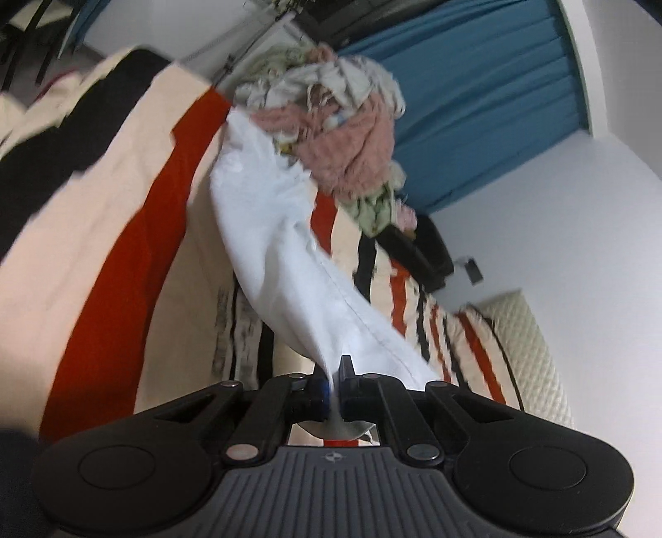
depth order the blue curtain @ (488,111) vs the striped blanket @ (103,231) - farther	the blue curtain
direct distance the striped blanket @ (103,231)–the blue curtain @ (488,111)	7.1 feet
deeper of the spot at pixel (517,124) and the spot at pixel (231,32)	the spot at pixel (517,124)
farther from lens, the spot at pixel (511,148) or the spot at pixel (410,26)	the spot at pixel (511,148)
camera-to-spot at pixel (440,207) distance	7.4 feet
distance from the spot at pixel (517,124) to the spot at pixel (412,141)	2.7 feet
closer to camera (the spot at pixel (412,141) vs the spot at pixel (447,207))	the spot at pixel (412,141)
